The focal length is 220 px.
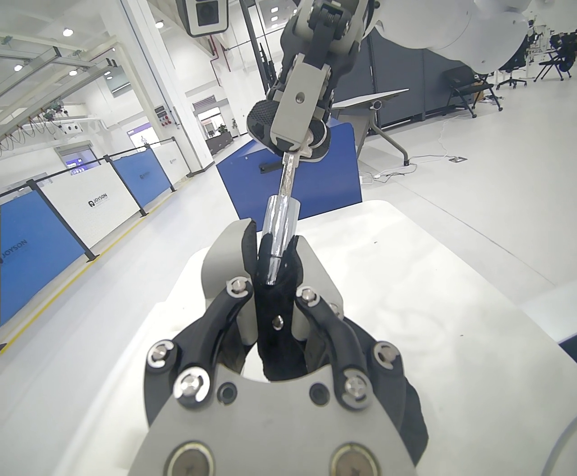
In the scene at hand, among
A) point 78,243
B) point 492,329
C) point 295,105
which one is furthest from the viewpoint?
point 78,243

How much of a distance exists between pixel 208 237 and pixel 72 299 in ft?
5.080

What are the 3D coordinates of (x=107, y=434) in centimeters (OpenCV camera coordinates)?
(-20.9, 23.9, 24.2)

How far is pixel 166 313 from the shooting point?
1.350ft

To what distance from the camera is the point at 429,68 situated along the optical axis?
125.69 inches

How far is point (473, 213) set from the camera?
53.13 inches

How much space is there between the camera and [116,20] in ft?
11.981

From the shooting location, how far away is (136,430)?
24.1 centimetres

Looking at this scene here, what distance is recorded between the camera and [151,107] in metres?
4.762

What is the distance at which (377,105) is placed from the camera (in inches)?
80.70

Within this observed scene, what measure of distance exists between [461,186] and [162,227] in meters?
3.483

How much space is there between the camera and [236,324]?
0.084 meters

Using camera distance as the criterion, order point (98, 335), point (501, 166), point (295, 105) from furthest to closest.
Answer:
point (501, 166), point (98, 335), point (295, 105)

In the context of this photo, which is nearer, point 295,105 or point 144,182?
point 295,105

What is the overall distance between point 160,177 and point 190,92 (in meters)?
3.325

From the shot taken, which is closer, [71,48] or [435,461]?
[435,461]

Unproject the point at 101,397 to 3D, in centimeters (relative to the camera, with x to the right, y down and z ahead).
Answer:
(-24.8, 22.0, 28.4)

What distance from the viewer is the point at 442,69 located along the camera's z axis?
3.196m

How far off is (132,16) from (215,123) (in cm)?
336.8

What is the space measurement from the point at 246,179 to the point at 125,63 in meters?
5.755

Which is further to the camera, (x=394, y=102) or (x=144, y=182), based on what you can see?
(x=144, y=182)

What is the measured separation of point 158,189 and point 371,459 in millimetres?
5589

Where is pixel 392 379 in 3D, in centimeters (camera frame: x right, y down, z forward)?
(3.7, 4.3, 6.5)
